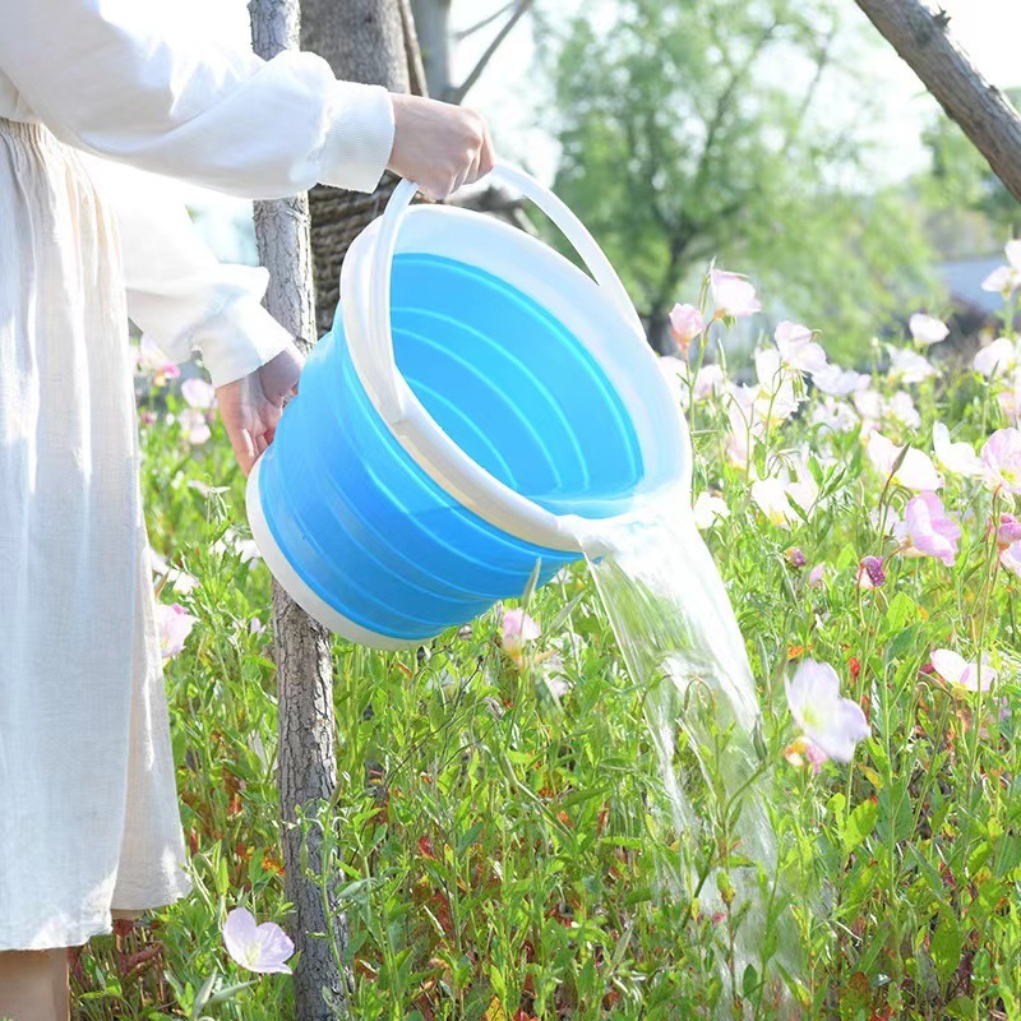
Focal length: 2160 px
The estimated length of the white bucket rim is 1 ft.
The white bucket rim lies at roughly 5 ft from the camera.
